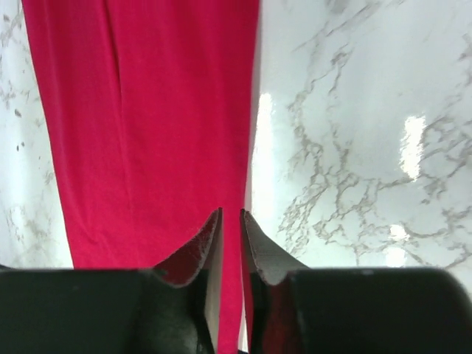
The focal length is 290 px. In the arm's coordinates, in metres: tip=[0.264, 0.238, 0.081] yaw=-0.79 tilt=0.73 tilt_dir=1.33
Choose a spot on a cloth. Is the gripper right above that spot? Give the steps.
Cloth: pixel (144, 80)
Going straight down, the gripper lands at: (271, 183)
Gap right in the image ~ -0.103 m
Gap up in the image ~ 0.074 m
Image right, in the arm's axes = (cos(yaw), sin(yaw)) = (cos(-0.79), sin(-0.79)) = (0.704, -0.710)
Image up, in the arm's axes = (-sin(yaw), cos(yaw)) = (0.710, 0.704)
Move = gap right * image right + gap up * image up = -0.103 * (0.704, -0.710) + 0.074 * (0.710, 0.704) = (-0.020, 0.125) m
Target = tip + move = (0.264, 0.238) + (-0.020, 0.125) = (0.244, 0.363) m
Distance to move = sqrt((-0.020)**2 + 0.125**2) = 0.127 m
Lined up (within 0.02 m)? 0.127 >= 0.02, so no
